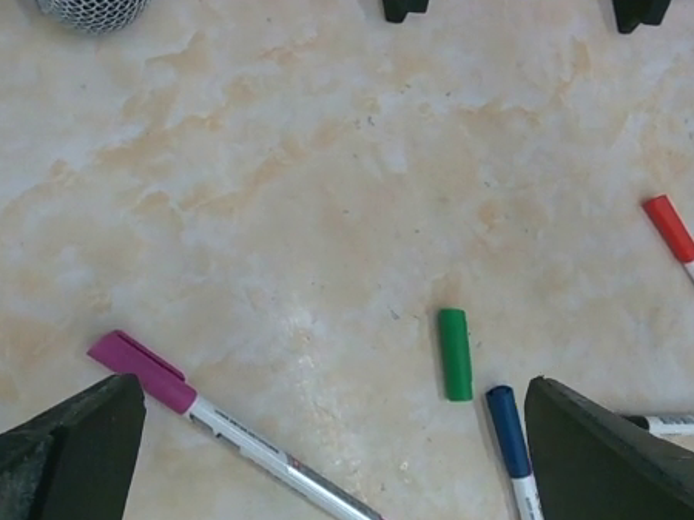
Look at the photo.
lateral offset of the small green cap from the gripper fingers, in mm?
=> 56 right
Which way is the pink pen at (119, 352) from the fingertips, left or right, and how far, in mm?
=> 76 left
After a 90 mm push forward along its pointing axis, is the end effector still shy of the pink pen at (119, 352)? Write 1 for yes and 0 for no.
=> 0
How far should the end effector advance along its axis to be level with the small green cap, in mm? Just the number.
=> 95
